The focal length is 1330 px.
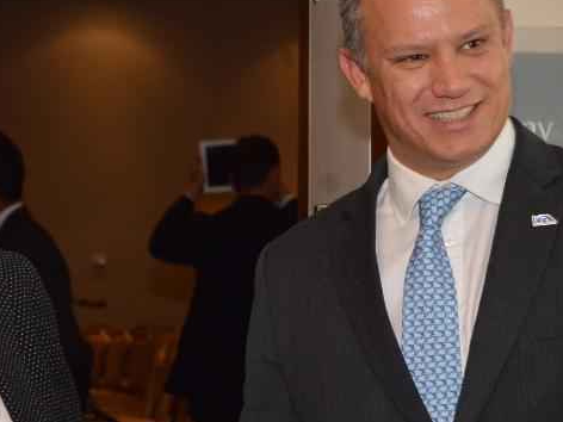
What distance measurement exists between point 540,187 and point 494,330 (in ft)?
0.88

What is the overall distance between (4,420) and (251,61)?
11.1 metres

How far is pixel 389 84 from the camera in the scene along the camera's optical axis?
2.30 metres

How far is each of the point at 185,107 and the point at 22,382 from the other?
35.7 ft

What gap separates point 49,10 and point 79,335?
8.77 m

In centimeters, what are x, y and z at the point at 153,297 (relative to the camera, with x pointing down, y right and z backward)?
(84, -124, -1288)

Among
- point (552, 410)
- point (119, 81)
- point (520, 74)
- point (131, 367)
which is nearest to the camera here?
point (552, 410)

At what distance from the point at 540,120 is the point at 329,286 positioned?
917 mm

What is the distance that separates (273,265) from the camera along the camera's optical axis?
2424mm

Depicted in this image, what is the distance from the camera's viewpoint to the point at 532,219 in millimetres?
2173

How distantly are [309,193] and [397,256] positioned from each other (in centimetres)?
145

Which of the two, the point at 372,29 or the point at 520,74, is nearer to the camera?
the point at 372,29

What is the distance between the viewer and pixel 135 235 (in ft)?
42.5

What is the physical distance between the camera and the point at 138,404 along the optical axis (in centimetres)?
1040

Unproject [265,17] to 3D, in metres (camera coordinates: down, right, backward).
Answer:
(-1.90, -0.16, -13.12)

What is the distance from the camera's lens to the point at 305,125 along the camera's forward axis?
12.4 feet

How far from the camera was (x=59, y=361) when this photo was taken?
239 cm

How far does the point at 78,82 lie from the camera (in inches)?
509

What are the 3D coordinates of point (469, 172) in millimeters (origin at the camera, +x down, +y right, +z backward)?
(-65, 315, -2262)

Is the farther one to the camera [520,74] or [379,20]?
[520,74]

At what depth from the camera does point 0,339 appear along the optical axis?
230 cm

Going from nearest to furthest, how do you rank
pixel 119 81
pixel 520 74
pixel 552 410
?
1. pixel 552 410
2. pixel 520 74
3. pixel 119 81
